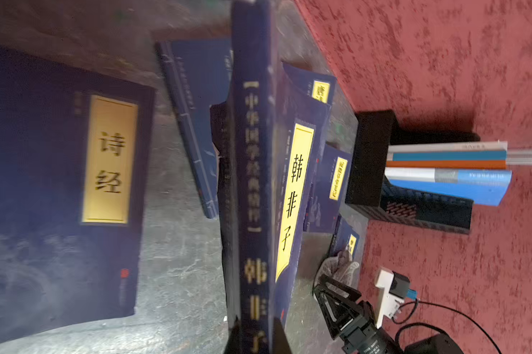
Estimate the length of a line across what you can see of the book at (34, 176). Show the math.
True size ≈ 18.4 cm
Edge pixels: (34, 56), (34, 333)
Size in the image = 333 - 56 = 277 px
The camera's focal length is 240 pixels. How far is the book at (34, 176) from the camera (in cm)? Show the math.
Distance from the camera = focal length · true size / size in the image = 240 · 18.4 / 277 = 15.9 cm
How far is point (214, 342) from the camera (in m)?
0.340
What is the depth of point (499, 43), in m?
0.415
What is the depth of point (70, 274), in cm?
18.7
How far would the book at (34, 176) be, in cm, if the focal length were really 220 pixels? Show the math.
Distance from the camera = focal length · true size / size in the image = 220 · 18.4 / 277 = 14.6 cm
